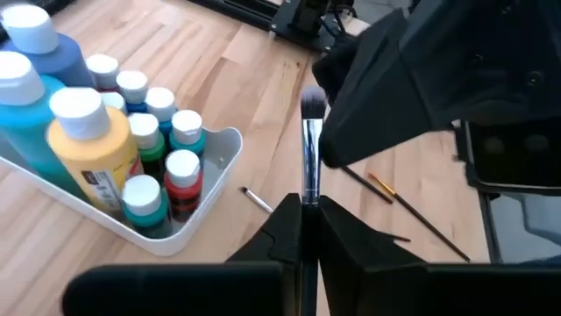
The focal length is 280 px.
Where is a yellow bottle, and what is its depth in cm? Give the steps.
Location: (90, 140)
Edge pixels: (58, 91), (125, 182)
Apparent size = sqrt((125 - 58)^2 + (182 - 91)^2) = 113 px
Real size ≈ 7.6 cm
Depth = focal length * real size / apparent size = 280 * 7.6 / 113 = 18.8 cm
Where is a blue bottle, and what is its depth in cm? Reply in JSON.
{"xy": [51, 49], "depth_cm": 21.2}
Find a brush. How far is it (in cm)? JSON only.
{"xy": [388, 189], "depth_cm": 41.0}
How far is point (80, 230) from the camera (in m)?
0.284
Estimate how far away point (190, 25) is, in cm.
50.1
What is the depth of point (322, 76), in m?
0.194
